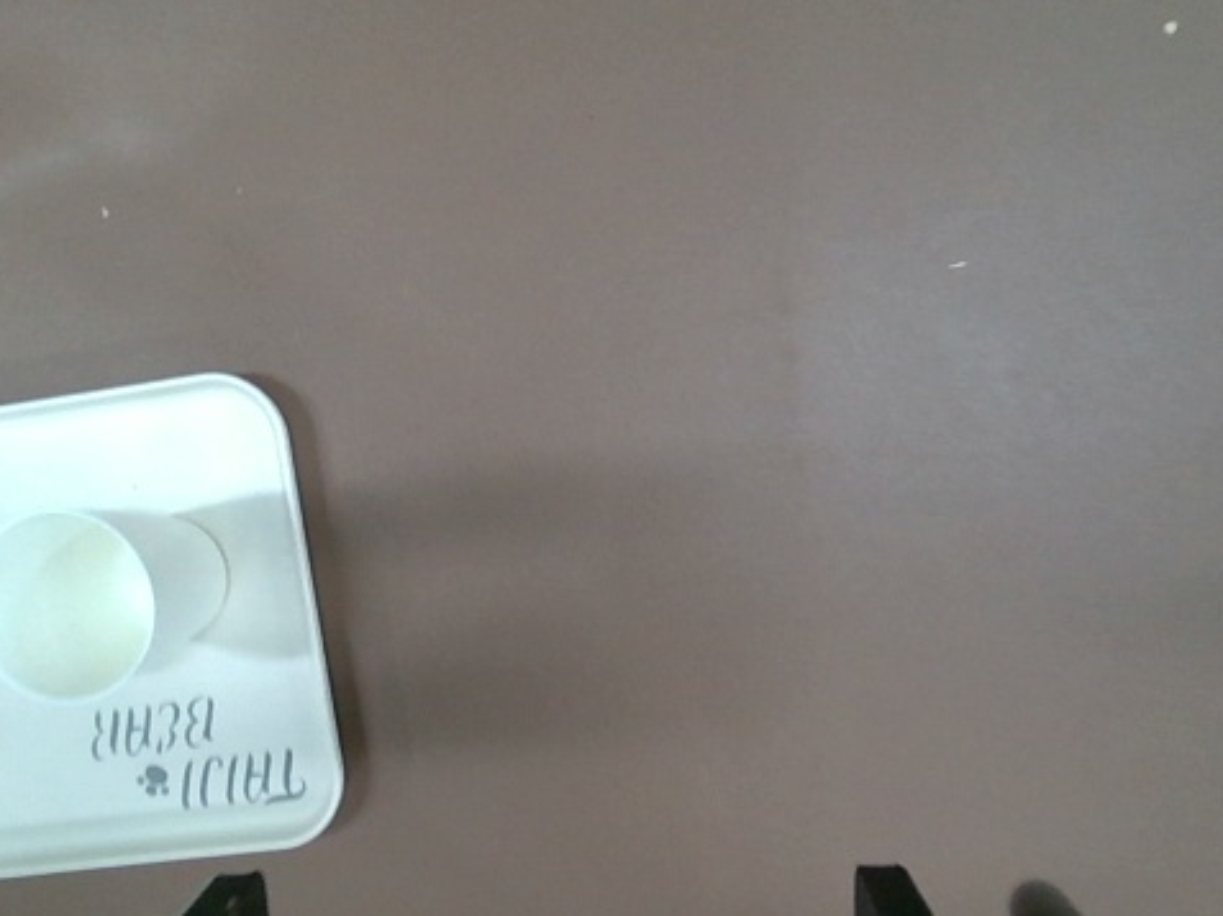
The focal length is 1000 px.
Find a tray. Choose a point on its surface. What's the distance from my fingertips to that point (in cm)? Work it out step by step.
Where the fingertips would meet: pixel (561, 884), depth ≈ 16.4 cm
Tray: pixel (214, 755), depth ≈ 46.6 cm
Forward = object depth - fingertip depth = 46.6 - 16.4 = 30.2 cm
Right of the fingertips ≈ -18.4 cm
Down from the fingertips ≈ 5.0 cm
Straight-line distance = √(forward² + right² + down²) = √(30.2² + (-18.4)² + 5.0²) = 35.7 cm
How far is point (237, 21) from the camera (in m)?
0.44
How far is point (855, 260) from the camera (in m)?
0.43
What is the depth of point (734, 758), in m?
0.45
